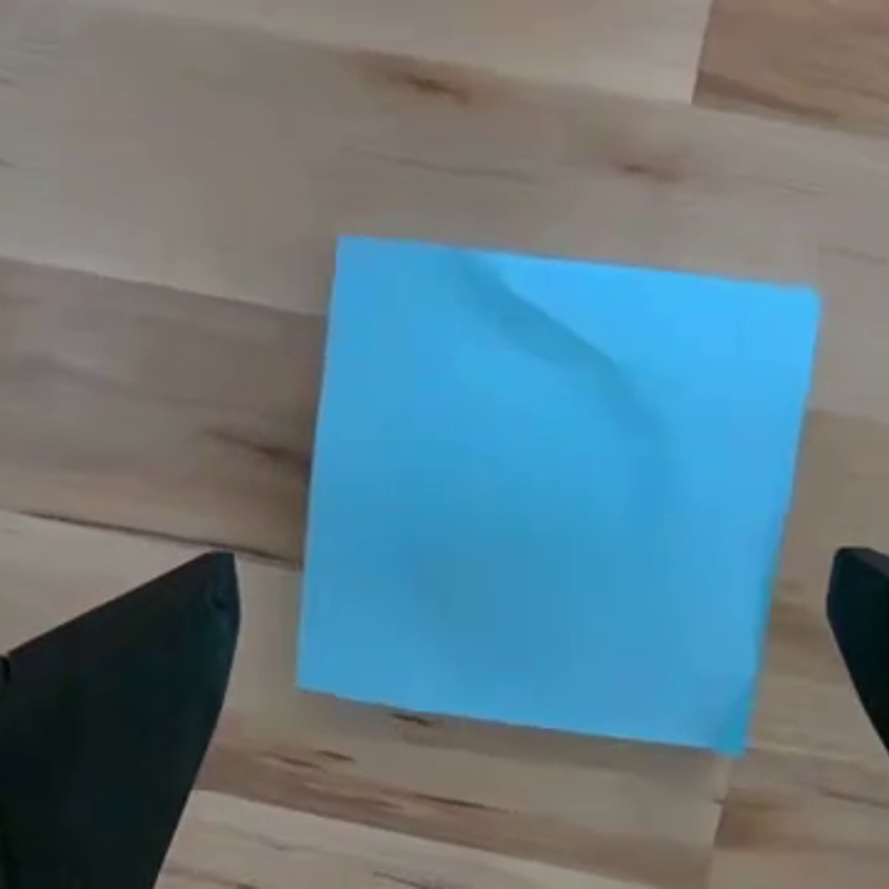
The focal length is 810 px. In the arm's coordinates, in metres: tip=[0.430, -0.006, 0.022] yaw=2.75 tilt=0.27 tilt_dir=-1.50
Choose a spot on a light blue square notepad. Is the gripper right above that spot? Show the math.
Light blue square notepad: pixel (566, 396)
Spot straight below the gripper: (550, 549)
Error right in the image ~ 0.002 m
Error up in the image ~ 0.025 m
Image right, in the arm's axes = (cos(yaw), sin(yaw)) = (cos(2.75), sin(2.75)) = (-0.924, 0.382)
Image up, in the arm's axes = (-sin(yaw), cos(yaw)) = (-0.382, -0.924)
Move = error right * image right + error up * image up = 0.002 * (-0.924, 0.382) + 0.025 * (-0.382, -0.924) = (-0.011, -0.022) m
Goal = tip + move = (0.430, -0.006) + (-0.011, -0.022) = (0.419, -0.028) m
Distance to move = sqrt((-0.011)**2 + (-0.022)**2) = 0.025 m
Lined up (within 0.02 m)? 0.025 >= 0.02, so no
